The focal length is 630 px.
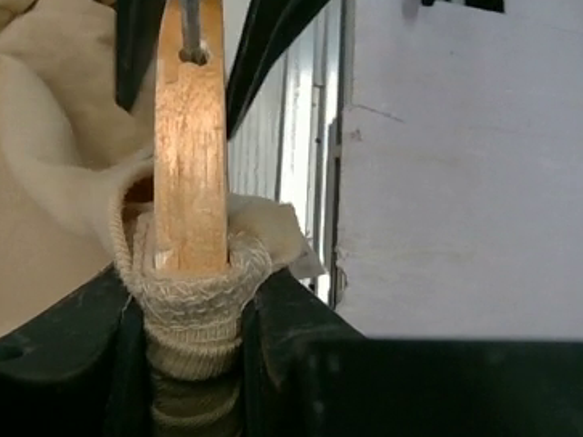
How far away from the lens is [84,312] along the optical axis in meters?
0.092

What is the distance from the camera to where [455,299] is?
44.3 centimetres

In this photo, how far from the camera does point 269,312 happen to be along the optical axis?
0.309 ft

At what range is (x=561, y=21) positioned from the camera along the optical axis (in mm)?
503

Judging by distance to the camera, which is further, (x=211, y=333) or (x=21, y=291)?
(x=21, y=291)

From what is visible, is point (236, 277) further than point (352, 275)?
No

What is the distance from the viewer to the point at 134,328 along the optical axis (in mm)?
87

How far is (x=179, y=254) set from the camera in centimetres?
9.5

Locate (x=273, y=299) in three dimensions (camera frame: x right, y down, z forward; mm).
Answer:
(-3, 12, 99)

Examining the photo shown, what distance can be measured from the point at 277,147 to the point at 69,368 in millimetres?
363

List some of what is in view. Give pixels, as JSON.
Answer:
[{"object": "wooden hanger", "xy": [190, 163]}]

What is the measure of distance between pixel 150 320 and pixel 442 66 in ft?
1.356

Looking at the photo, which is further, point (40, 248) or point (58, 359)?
point (40, 248)

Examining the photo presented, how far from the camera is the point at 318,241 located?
426 mm

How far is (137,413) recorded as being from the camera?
83mm

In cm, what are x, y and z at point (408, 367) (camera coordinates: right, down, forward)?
(0.6, 0.8, 3.6)

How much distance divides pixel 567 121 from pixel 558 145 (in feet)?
0.072

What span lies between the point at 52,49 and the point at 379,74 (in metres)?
0.224
